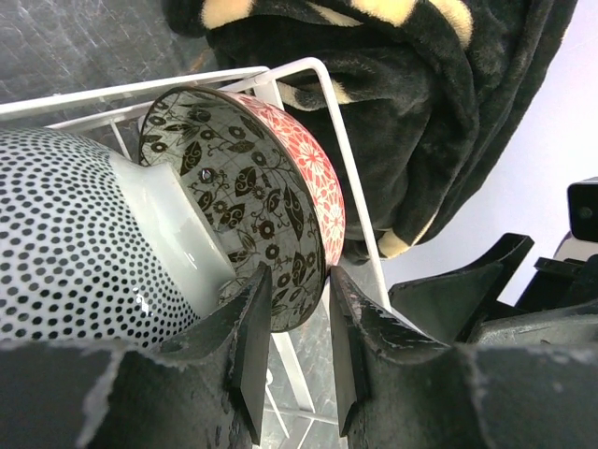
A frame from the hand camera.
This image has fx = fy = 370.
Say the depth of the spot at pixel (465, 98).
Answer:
25.2 cm
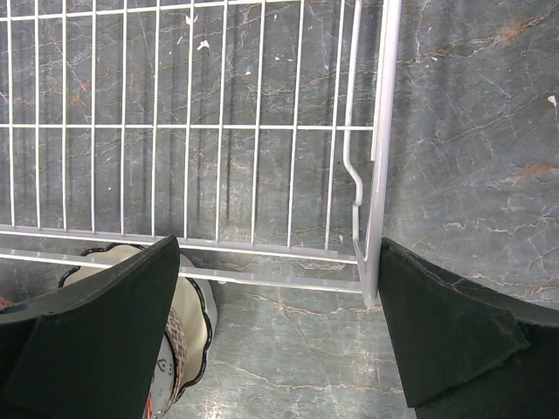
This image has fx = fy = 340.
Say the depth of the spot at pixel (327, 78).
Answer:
26.8 cm
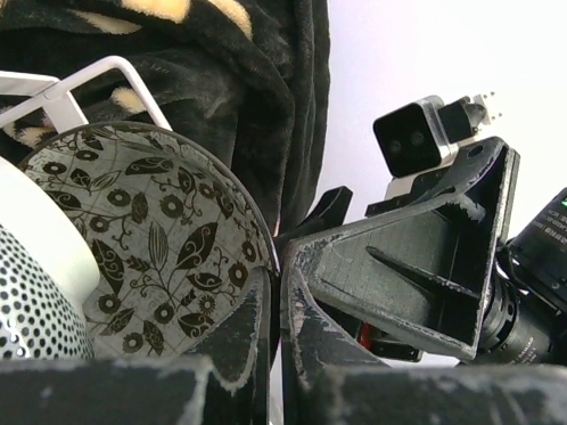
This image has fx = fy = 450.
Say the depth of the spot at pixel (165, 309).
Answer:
17.2 cm
